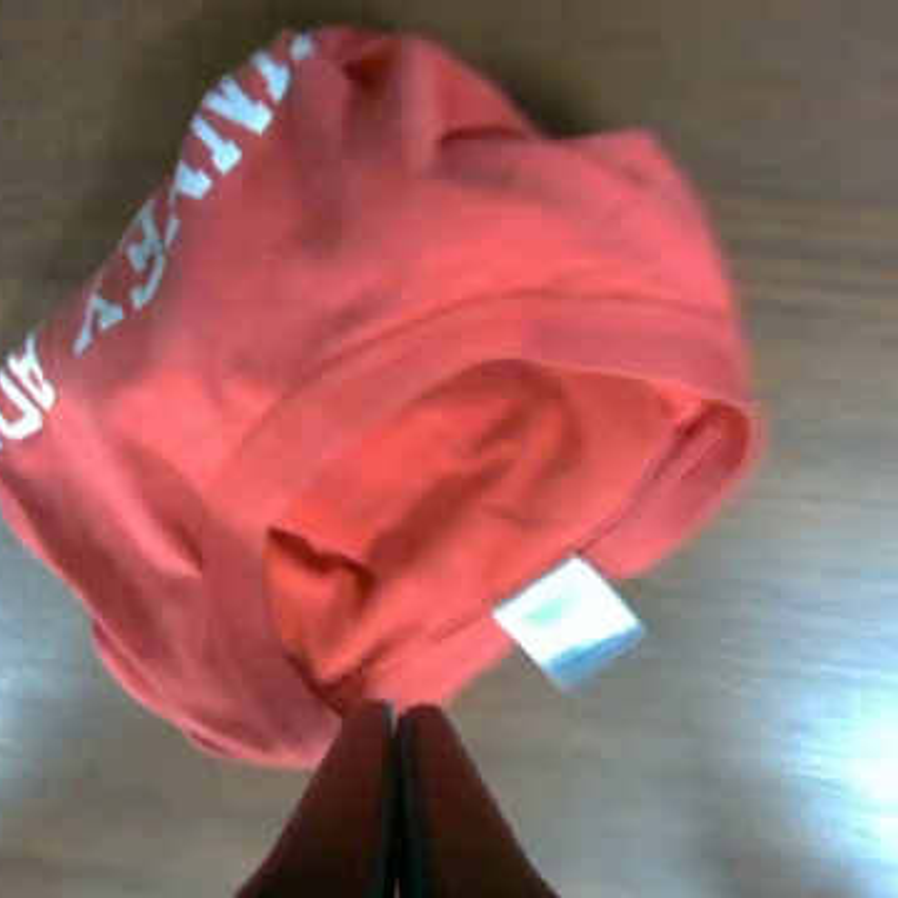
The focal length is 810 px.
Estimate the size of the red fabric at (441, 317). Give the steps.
Actual size ≈ 24.2 cm
Edge pixels: (63, 578), (667, 162)
Size in pixels = sqrt((667 - 63)^2 + (578 - 162)^2) = 733 px
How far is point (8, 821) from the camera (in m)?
0.349
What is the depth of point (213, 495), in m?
0.263
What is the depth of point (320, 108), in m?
0.243
